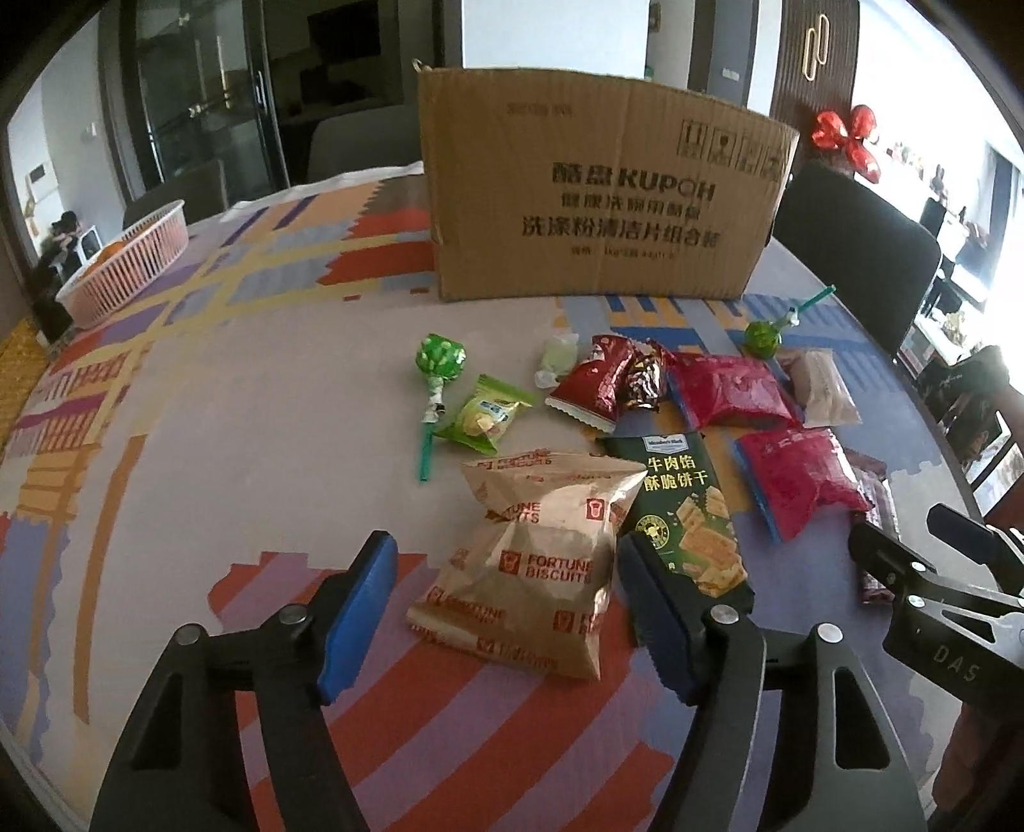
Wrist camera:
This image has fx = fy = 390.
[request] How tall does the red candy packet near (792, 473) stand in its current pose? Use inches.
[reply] 1.1
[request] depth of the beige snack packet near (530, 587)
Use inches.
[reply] 4.2
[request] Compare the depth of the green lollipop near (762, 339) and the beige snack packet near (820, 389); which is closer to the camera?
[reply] beige snack packet
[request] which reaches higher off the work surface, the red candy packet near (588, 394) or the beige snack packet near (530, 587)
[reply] beige snack packet
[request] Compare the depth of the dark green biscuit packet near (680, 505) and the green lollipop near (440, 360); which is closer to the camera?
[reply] dark green biscuit packet
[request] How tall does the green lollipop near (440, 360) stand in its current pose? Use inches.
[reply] 0.9
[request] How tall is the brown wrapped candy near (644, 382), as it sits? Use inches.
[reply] 0.7
